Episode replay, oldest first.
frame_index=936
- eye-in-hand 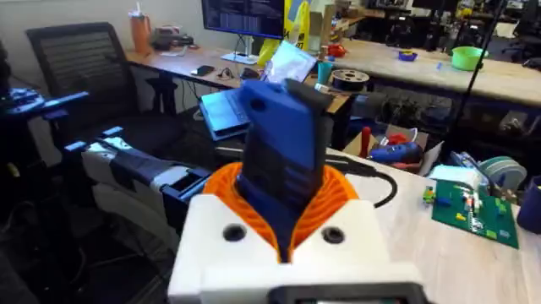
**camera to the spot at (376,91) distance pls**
9.8 ft

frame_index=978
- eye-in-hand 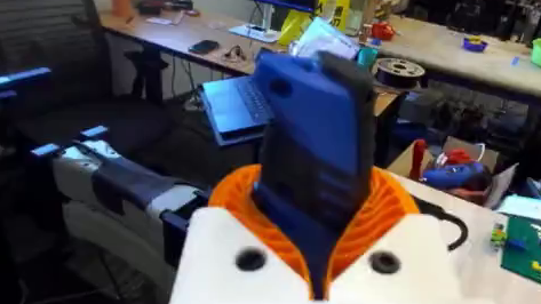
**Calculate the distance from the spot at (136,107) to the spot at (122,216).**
5.5 ft

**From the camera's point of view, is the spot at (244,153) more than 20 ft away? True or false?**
false

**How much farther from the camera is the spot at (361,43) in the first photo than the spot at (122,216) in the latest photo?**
7.3 ft

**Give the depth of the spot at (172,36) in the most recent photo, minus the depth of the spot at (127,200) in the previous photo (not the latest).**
4.9 ft

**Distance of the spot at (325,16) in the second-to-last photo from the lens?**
7.4 ft

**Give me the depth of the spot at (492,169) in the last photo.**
3.6 ft

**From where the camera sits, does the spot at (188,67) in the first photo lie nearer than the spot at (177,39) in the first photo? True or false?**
true

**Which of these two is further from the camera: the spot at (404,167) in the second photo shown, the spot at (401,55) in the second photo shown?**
the spot at (401,55) in the second photo shown

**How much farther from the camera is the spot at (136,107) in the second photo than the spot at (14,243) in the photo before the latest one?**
1.6 ft

